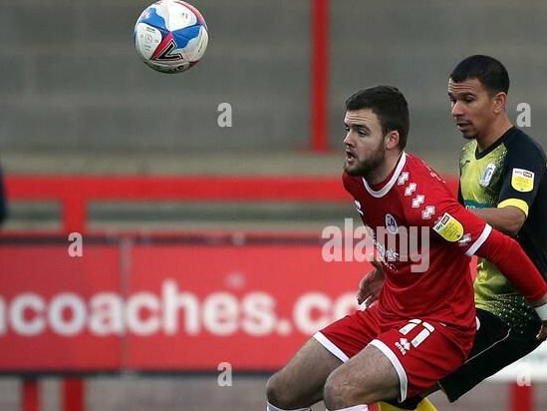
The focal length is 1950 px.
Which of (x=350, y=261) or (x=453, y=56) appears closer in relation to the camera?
(x=350, y=261)

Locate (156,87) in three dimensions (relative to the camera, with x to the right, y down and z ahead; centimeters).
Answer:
(-107, -109, 1813)

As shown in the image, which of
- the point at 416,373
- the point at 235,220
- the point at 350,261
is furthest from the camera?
the point at 235,220

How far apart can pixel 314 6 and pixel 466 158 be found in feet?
33.9

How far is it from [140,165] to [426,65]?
2.81 metres

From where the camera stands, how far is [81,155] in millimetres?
17967

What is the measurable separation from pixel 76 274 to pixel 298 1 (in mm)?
6931

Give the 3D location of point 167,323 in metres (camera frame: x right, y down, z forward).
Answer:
(-0.62, 0.70, 11.54)

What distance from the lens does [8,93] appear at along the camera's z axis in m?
18.1

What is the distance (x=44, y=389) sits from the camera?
1211 cm

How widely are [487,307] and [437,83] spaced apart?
34.8 ft

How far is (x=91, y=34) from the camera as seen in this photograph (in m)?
18.0

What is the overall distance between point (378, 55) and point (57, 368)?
7.25 metres

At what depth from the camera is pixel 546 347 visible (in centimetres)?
1130

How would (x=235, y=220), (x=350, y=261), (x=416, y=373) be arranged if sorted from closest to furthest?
(x=416, y=373)
(x=350, y=261)
(x=235, y=220)

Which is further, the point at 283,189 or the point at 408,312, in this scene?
the point at 283,189

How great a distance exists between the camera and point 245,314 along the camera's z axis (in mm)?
11515

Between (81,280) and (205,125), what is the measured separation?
6.64 metres

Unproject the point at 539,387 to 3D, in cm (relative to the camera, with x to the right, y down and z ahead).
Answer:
(164, 112, 1197)

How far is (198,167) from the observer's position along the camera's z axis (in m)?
17.6

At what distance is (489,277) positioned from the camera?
7738 mm

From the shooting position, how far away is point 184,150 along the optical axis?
18.0m

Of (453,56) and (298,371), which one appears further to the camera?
(453,56)
